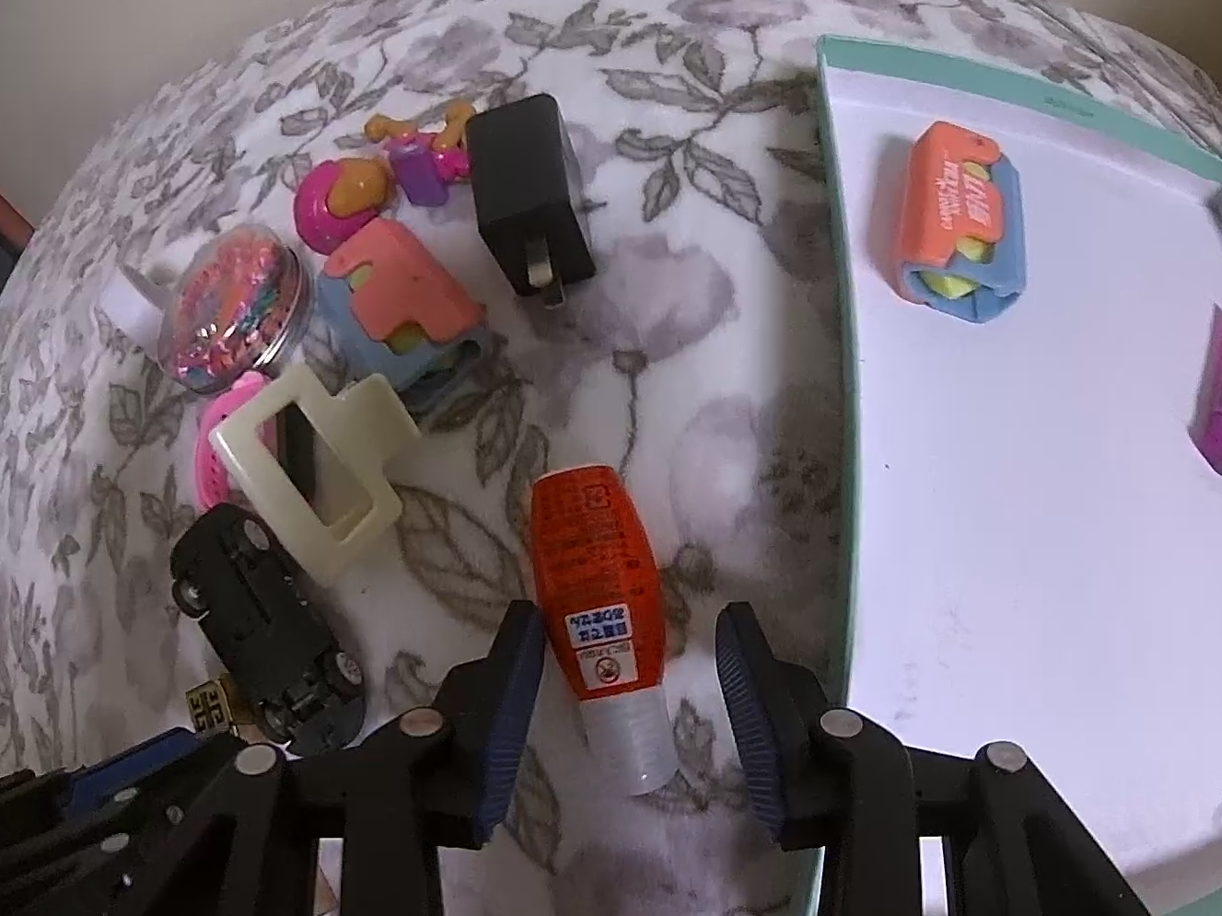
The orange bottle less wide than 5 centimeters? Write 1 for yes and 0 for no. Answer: 1
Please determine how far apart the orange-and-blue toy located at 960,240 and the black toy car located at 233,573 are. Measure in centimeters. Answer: 21 centimeters
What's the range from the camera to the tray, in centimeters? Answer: 11 centimeters
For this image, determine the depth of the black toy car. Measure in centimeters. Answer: 12 centimeters
